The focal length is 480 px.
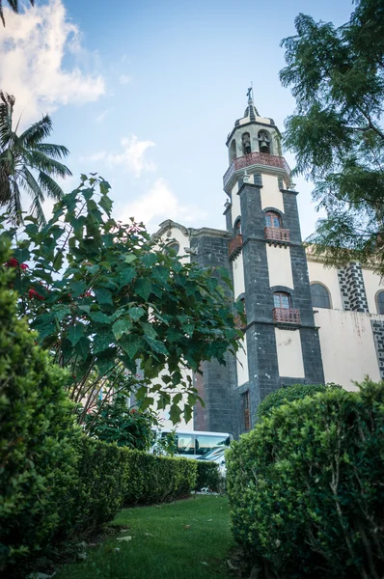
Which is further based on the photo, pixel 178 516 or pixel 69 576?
pixel 178 516

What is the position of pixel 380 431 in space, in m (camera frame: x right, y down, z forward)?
(1.24, 0.94, 3.15)

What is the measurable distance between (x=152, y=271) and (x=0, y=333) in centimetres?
224

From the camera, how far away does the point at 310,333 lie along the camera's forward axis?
73.2 feet

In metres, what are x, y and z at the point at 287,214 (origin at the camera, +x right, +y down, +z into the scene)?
(4.96, -3.91, 25.02)

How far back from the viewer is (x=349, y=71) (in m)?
11.4

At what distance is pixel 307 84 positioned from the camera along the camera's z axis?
1256cm

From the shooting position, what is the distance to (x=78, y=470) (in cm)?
524

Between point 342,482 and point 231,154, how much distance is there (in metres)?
26.3

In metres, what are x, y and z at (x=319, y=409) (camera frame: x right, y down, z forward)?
(0.94, 0.88, 3.53)

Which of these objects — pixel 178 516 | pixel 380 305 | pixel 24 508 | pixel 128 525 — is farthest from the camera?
pixel 380 305

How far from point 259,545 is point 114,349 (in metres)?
2.16

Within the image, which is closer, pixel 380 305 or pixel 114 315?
pixel 114 315

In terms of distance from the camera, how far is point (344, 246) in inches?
517

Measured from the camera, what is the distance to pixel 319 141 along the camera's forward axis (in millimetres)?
12320

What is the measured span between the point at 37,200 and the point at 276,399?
43.1 feet

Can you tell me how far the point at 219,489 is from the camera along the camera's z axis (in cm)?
1470

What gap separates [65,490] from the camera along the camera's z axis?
385 centimetres

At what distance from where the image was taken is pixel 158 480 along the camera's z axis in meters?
10.5

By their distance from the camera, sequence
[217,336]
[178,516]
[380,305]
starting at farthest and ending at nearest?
[380,305], [178,516], [217,336]

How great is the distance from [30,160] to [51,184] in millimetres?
1387

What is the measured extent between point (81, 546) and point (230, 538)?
213 cm
